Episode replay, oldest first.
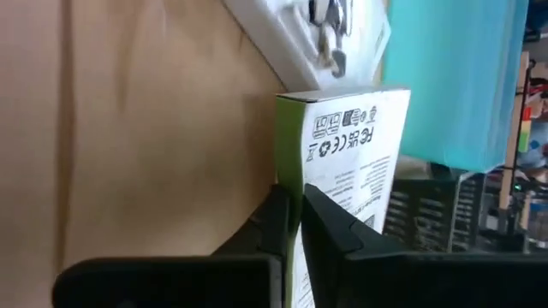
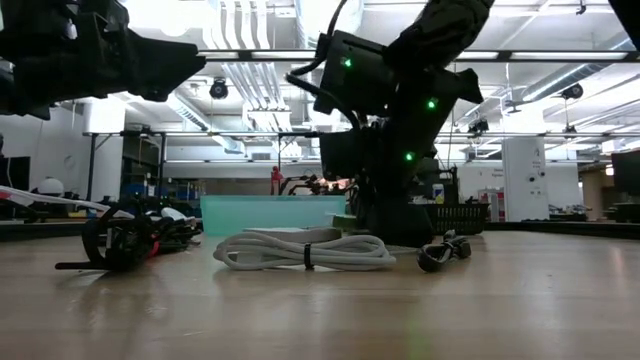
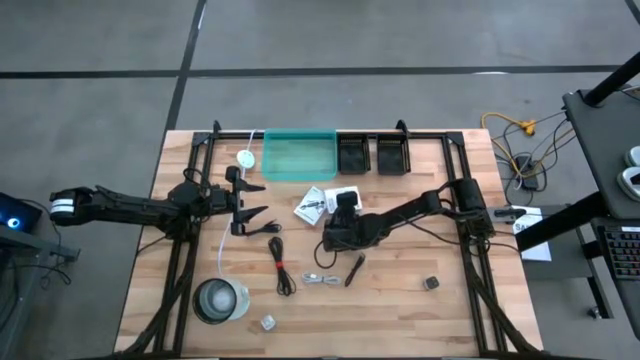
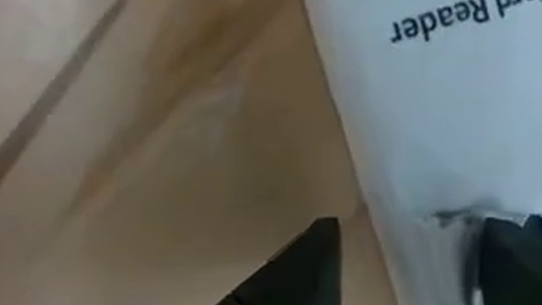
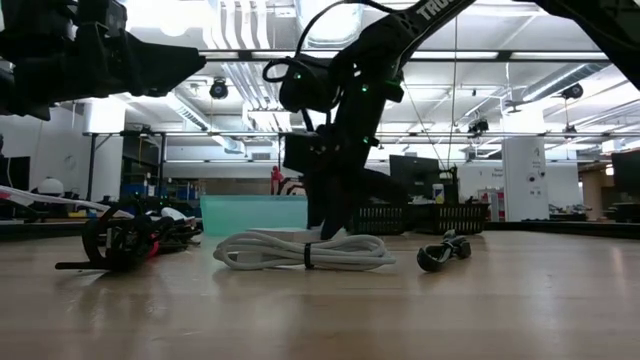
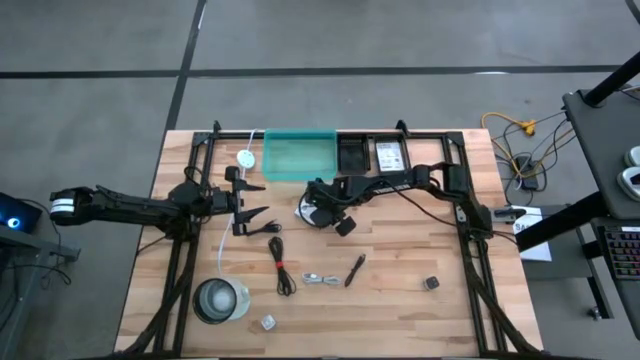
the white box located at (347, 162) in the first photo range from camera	11.9 cm
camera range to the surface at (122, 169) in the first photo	8.5 cm
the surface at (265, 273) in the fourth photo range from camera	8.2 cm
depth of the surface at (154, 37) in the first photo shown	8.8 cm
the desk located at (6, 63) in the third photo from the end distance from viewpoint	10.1 cm
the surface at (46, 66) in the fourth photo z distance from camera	10.2 cm
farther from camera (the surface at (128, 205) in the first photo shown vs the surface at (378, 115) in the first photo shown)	The surface at (378, 115) in the first photo shown
